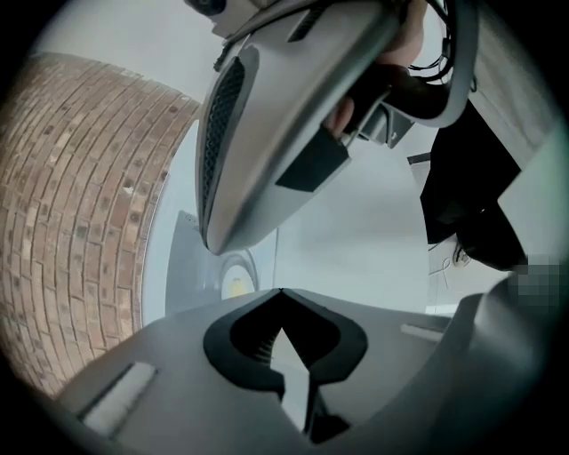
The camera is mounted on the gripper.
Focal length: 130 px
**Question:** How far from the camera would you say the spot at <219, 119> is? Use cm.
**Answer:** approx. 6.7 centimetres

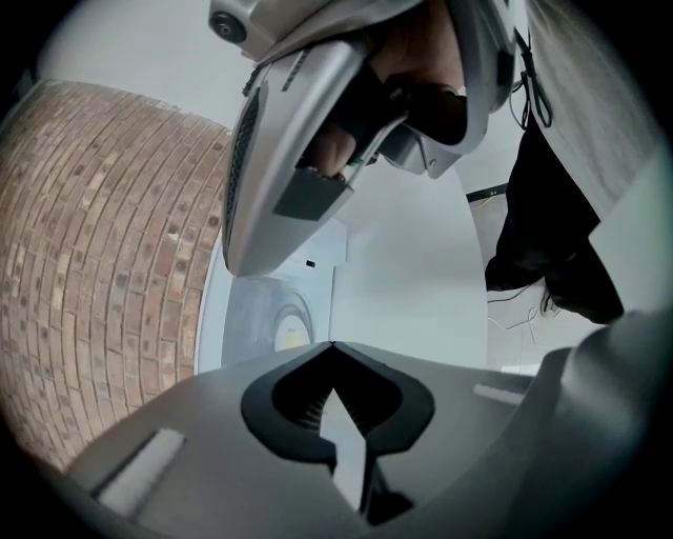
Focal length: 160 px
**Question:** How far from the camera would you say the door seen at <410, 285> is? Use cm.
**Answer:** approx. 24.5 centimetres

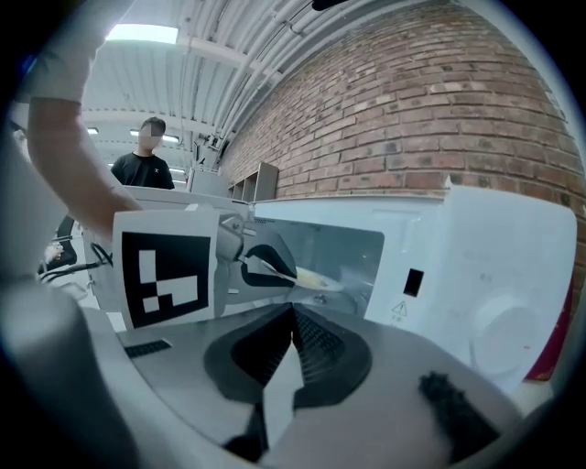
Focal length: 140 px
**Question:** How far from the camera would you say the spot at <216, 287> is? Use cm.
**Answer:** approx. 11.2 centimetres

